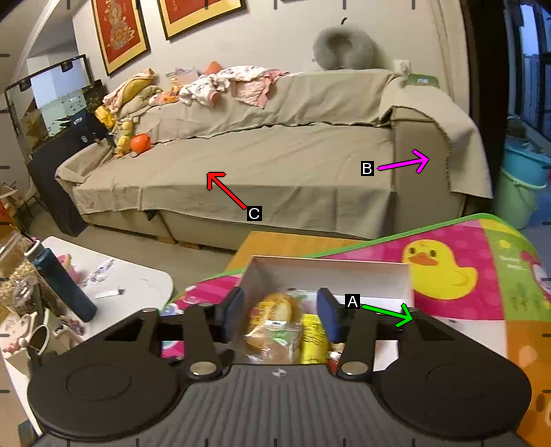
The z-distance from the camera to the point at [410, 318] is 8 centimetres.
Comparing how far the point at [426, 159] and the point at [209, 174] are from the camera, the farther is the point at [209, 174].
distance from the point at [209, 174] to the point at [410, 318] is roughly 101 centimetres
